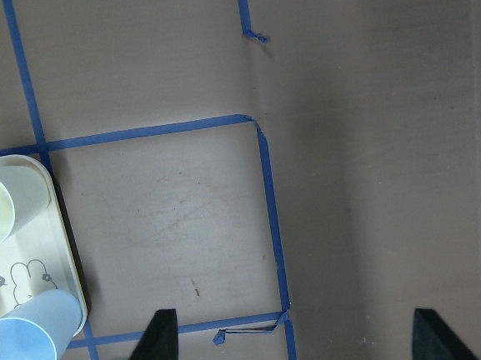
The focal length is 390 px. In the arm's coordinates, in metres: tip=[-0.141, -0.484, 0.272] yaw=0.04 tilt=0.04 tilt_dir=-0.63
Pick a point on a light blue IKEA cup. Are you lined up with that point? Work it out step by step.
Light blue IKEA cup: at (25, 331)
Where the gripper would land: (274, 195)
Offset right in the picture ≈ -0.282 m
Offset up in the picture ≈ -0.145 m
Picture right, in the arm's axes = (cos(yaw), sin(yaw)) = (cos(0.04), sin(0.04)) = (0.999, 0.040)
Picture up, in the arm's axes = (-sin(yaw), cos(yaw)) = (-0.040, 0.999)
Move = offset right × picture right + offset up × picture up = -0.282 × (0.999, 0.040) + (-0.145) × (-0.040, 0.999) = (-0.276, -0.156) m
New position = tip + move = (-0.141, -0.484) + (-0.276, -0.156) = (-0.417, -0.640) m
Length of the move = √((-0.276)² + (-0.156)²) = 0.317 m
Lined up (within 0.02 m)? 0.317 ≥ 0.02, so no
